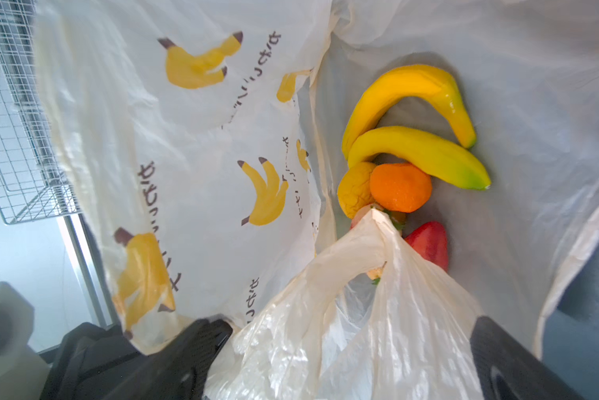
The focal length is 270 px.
The fruits lie ahead of the gripper tips, along the gripper axis, by seven inches.
Along its own axes, the gripper should go toward the fruits by three inches to the right and zero inches up.
